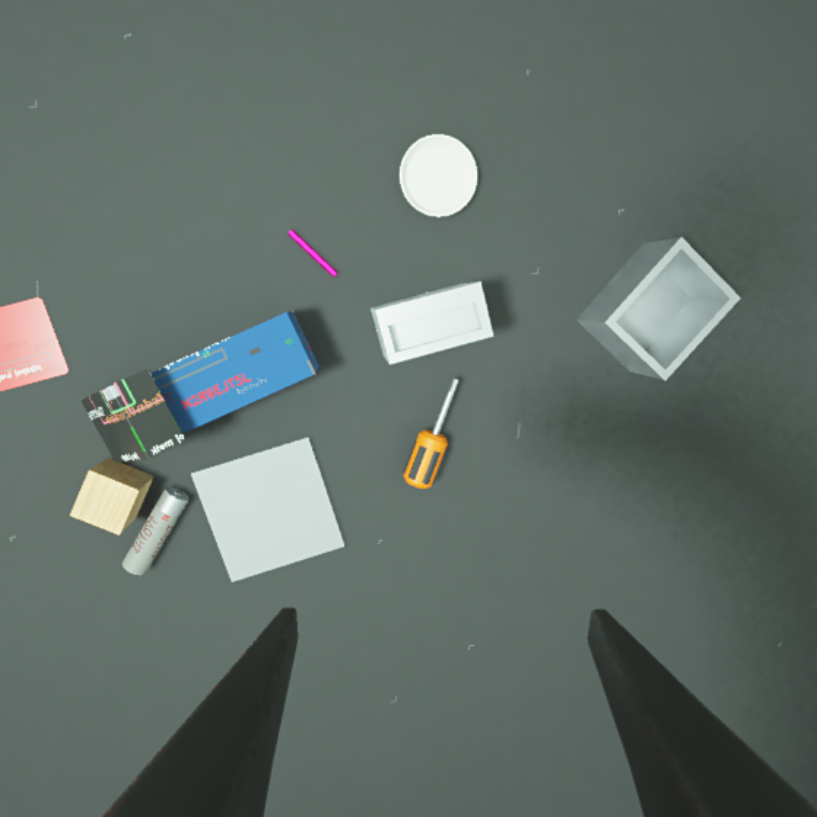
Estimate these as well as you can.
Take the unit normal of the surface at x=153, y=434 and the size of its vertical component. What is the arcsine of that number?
approximately 55 degrees

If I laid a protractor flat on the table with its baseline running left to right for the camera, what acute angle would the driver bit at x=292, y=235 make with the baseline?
approximately 43 degrees

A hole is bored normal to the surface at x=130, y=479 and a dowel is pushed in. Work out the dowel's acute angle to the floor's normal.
approximately 89 degrees

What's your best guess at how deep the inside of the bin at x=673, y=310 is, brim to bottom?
approximately 2 inches

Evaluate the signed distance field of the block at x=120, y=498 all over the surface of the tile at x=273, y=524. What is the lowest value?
approximately 1 inch

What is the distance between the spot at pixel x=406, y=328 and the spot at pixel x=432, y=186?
approximately 4 inches

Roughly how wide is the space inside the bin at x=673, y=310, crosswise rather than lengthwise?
approximately 2 inches

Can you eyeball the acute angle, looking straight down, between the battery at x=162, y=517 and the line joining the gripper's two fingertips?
approximately 59 degrees

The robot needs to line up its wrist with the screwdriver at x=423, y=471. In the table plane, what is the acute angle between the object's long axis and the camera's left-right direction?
approximately 70 degrees

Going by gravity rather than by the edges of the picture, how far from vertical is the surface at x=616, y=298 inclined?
approximately 1 degree

